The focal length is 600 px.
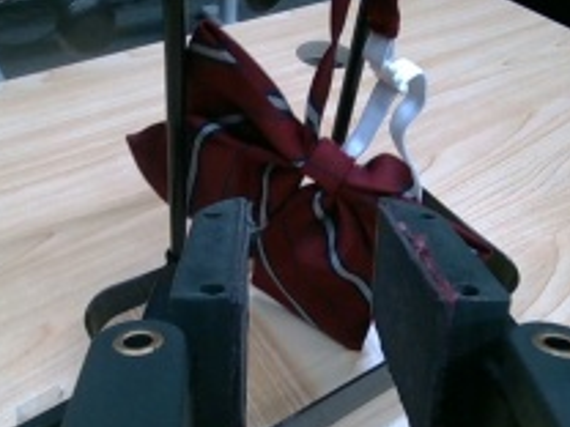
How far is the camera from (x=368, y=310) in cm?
26.2

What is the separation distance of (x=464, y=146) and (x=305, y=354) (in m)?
0.221

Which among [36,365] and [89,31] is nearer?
[89,31]

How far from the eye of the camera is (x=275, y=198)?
0.247m

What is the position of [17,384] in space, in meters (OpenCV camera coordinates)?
(-0.122, 0.078, 0.263)

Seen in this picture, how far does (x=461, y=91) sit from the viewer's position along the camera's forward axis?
1.595 ft

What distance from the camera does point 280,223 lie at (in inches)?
9.87

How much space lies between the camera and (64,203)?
1.151 feet

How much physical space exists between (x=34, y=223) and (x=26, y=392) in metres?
0.111

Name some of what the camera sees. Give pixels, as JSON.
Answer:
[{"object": "bow tie", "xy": [297, 198]}]

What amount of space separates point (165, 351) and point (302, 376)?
214 millimetres

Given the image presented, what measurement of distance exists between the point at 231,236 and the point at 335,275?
165mm

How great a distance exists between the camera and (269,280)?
28.0 centimetres

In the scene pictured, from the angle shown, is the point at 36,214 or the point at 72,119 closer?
the point at 36,214

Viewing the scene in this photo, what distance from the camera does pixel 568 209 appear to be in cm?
38.9

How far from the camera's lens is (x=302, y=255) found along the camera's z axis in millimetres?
253

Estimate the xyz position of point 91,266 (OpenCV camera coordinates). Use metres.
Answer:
(-0.105, 0.029, 0.318)

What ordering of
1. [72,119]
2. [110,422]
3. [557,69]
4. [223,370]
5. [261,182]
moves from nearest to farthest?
[110,422]
[223,370]
[261,182]
[72,119]
[557,69]
